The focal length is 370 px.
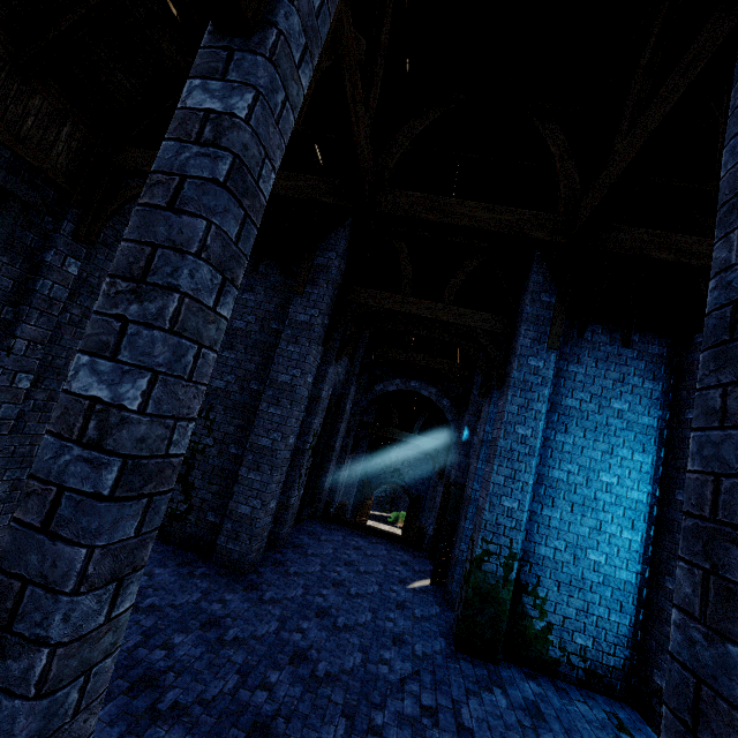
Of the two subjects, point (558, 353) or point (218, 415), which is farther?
point (218, 415)

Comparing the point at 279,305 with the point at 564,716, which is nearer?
the point at 564,716

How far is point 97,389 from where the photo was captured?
1.75m

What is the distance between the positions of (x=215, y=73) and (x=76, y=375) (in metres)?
1.79

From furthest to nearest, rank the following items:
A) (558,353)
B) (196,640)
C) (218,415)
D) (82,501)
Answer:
(218,415) → (558,353) → (196,640) → (82,501)

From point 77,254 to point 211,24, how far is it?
18.0 ft

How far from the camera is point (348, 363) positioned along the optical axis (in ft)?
45.9

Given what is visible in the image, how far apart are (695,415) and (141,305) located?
9.15ft

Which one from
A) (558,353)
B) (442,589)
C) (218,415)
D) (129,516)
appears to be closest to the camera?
(129,516)

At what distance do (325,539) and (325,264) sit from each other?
830 centimetres

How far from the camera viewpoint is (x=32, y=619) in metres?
1.58

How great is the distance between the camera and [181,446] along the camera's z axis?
2.05m

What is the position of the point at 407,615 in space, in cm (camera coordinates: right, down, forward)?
(83, 532, 797)

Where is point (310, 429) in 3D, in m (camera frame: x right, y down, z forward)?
(-1.60, 1.66, 10.12)

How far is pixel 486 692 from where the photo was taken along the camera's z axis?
6043mm

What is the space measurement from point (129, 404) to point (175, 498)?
8.09m

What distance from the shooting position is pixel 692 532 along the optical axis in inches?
65.7

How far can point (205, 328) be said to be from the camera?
2025 mm

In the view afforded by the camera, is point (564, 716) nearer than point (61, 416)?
No

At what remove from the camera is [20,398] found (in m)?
5.69

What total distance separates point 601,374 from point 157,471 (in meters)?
8.63

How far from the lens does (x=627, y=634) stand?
23.0ft

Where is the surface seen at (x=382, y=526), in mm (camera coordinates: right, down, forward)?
(1008, 11964, 28047)
